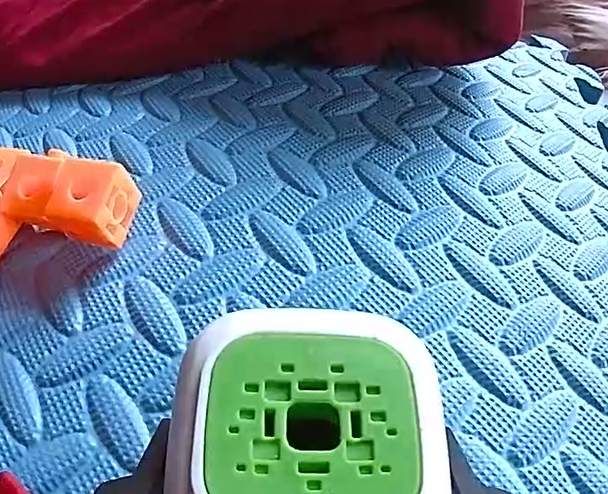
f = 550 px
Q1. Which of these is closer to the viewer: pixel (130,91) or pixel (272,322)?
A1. pixel (272,322)

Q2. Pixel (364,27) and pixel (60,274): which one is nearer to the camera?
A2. pixel (60,274)

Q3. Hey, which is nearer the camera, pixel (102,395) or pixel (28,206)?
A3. pixel (102,395)

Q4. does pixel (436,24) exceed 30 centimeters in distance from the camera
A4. no

